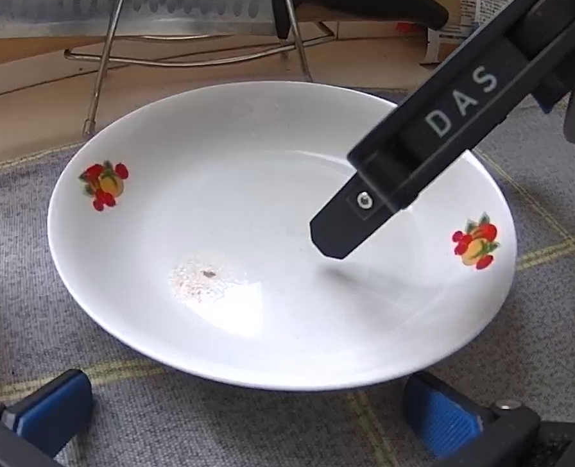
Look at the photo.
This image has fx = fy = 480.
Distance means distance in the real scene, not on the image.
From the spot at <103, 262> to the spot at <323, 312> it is 81 mm.
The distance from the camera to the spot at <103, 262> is 162 mm.
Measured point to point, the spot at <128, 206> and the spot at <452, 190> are 142 mm apart.
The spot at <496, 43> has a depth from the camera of 104 mm.
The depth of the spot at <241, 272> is 181 mm.
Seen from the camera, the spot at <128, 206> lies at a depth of 199 mm.
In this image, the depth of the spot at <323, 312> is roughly 171 mm.
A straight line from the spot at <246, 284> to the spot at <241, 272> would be 6 mm long.
